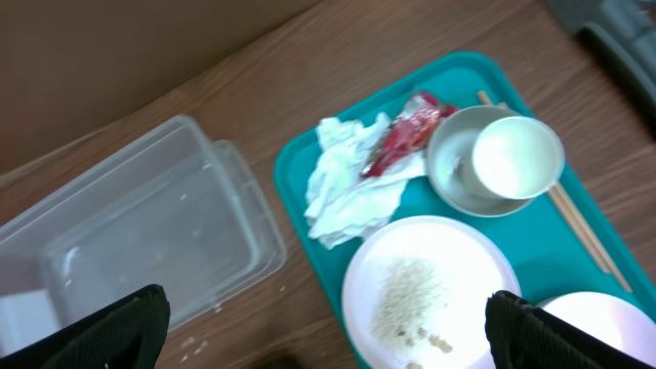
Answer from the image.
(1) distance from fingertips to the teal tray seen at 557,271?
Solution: 370 mm
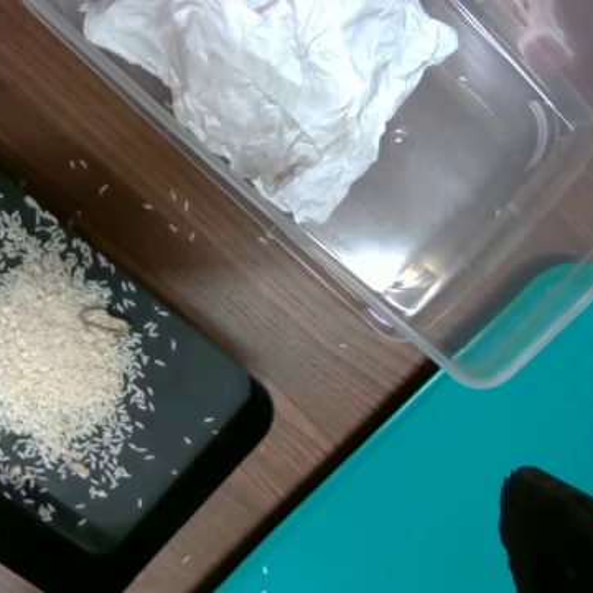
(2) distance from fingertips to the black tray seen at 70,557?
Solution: 328 mm
